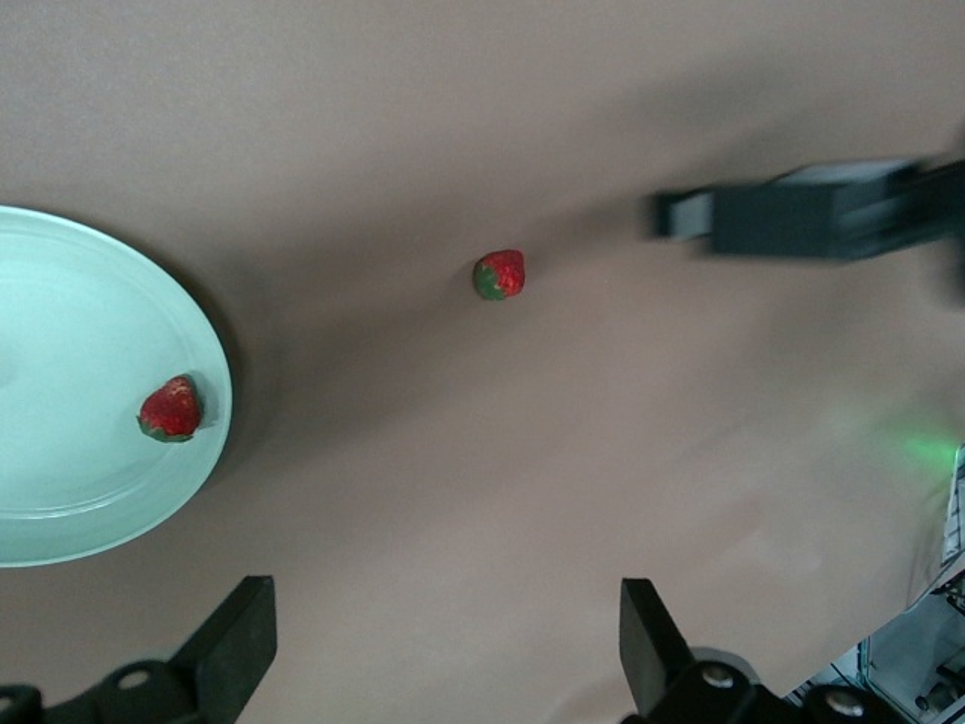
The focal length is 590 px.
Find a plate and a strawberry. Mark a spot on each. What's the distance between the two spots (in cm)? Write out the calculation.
Plate: pixel (98, 325), depth ≈ 31.8 cm
Strawberry: pixel (169, 418), depth ≈ 32.7 cm
Gap across the image ≈ 6.2 cm
Depth gap = 32.7 - 31.8 = 0.9 cm
Distance = sqrt(gap across the image^2 + depth gap^2) = sqrt(6.2^2 + 0.9^2) = 6.3 cm
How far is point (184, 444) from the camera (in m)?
0.351
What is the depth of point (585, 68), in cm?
38.2
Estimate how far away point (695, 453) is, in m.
0.548
